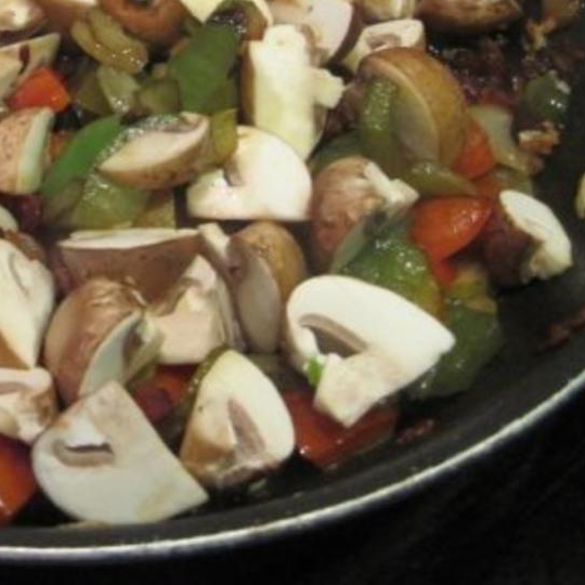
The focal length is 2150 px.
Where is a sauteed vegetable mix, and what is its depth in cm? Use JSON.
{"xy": [18, 125], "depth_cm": 49.6}
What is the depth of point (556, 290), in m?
0.493
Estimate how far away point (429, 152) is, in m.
0.508
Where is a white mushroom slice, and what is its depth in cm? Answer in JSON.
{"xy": [111, 464], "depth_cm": 44.4}
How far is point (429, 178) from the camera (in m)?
0.504
